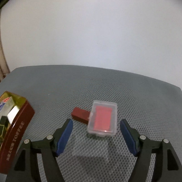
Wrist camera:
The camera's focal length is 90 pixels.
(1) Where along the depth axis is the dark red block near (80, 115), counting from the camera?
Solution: It's about 6.7 inches away.
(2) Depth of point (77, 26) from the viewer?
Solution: Estimated at 10.6 inches.
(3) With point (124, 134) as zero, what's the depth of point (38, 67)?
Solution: About 11.7 inches further away.
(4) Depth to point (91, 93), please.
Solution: Somewhere near 9.4 inches.
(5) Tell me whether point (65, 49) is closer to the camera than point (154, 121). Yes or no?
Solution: no
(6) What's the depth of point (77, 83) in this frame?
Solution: Roughly 10.7 inches.
